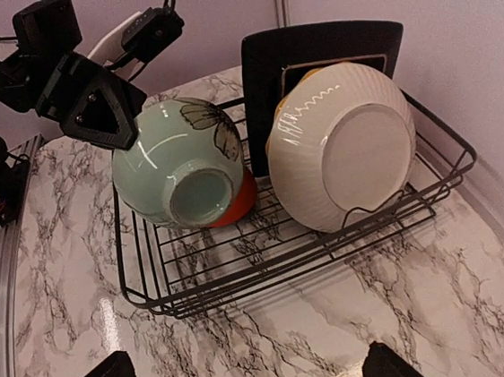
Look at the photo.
1. If the white bowl at (343, 148) gets towed away from the middle of the image, which side goes first, right or left?
right
2. If you stood in front of the camera looking at it, would the white bowl at (343, 148) be on your right?
no
